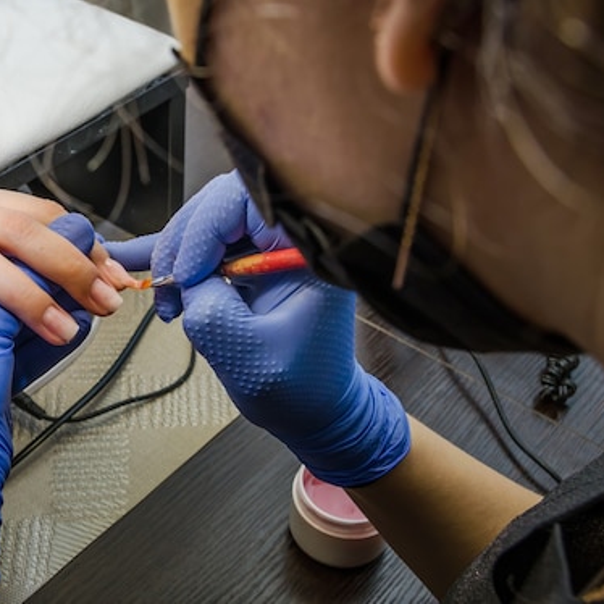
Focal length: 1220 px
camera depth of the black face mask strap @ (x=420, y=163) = 0.402 m
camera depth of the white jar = 0.593 m
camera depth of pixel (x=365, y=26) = 0.387 m
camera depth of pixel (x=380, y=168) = 0.412 m
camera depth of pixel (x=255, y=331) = 0.582 m
